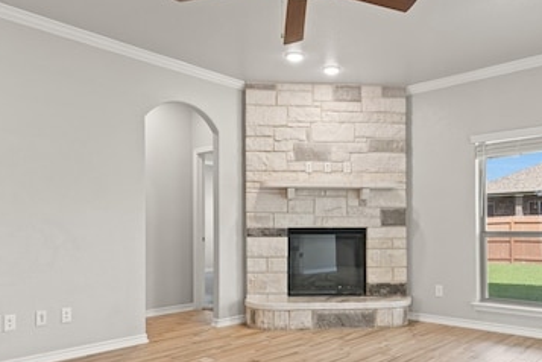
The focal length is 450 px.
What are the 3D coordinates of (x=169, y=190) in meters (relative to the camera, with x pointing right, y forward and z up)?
(-1.30, 6.02, -0.16)

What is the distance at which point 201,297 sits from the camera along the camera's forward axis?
5994 millimetres

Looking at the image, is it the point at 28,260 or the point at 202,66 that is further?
the point at 202,66

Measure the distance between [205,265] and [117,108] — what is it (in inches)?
99.7

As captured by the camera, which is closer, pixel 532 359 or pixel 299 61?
pixel 532 359

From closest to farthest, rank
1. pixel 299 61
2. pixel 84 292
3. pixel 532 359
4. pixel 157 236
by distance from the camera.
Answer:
pixel 532 359
pixel 84 292
pixel 299 61
pixel 157 236

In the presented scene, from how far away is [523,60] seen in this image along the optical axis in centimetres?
429

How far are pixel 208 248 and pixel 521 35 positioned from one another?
431 centimetres

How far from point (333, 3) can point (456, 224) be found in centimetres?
269

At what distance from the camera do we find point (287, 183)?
16.5ft

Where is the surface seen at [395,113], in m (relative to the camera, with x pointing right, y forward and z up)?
(1.46, 5.20, 0.77)

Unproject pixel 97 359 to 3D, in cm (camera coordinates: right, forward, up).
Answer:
(-140, 366, -147)

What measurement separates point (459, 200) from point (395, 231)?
0.79m

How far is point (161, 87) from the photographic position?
15.2ft

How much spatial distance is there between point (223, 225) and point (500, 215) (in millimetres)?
2998

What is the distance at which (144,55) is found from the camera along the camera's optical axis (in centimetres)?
450

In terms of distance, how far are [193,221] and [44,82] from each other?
2744 mm

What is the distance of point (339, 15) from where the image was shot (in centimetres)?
356

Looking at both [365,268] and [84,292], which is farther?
[365,268]

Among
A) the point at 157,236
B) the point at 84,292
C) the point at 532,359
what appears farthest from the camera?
the point at 157,236

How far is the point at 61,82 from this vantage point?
156 inches

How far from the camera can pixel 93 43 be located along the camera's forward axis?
417 centimetres

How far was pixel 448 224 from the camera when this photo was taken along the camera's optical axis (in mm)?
4763
